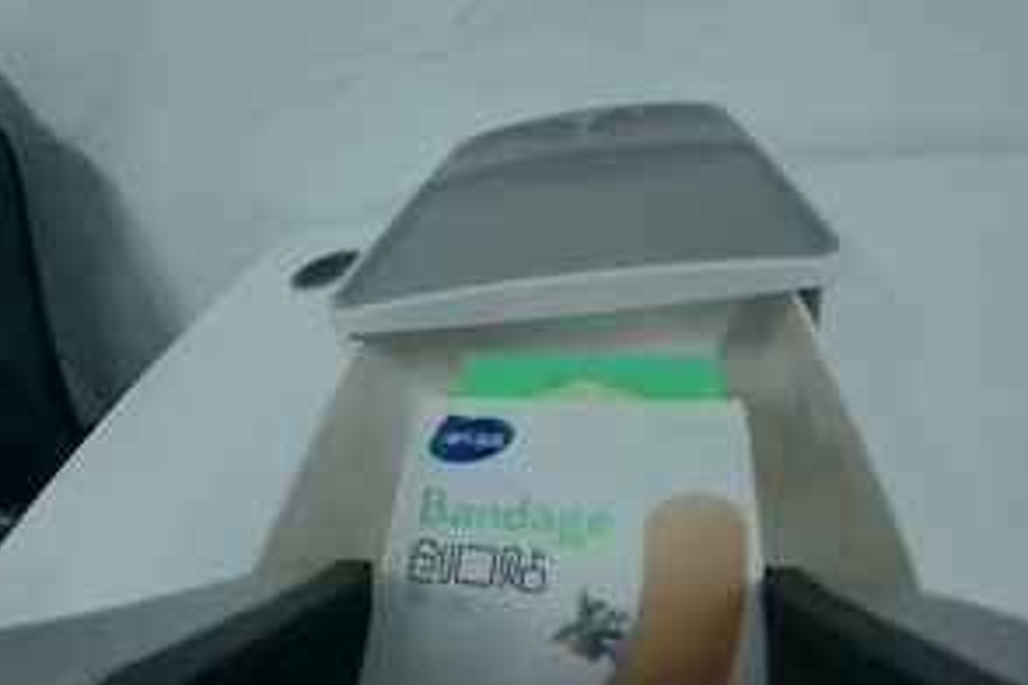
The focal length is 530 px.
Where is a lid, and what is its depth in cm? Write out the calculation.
Position in the image: (624, 207)
Edge pixels: (384, 236), (794, 188)
Size in pixels = √((794 - 384)² + (236 - 188)²) = 413 px
Physical size ≈ 19.4 cm
Depth = focal length × physical size / size in pixels = 530 × 19.4 / 413 = 24.9 cm
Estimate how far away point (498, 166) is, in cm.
31.6
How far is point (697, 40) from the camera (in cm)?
43.7
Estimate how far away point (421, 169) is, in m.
0.519
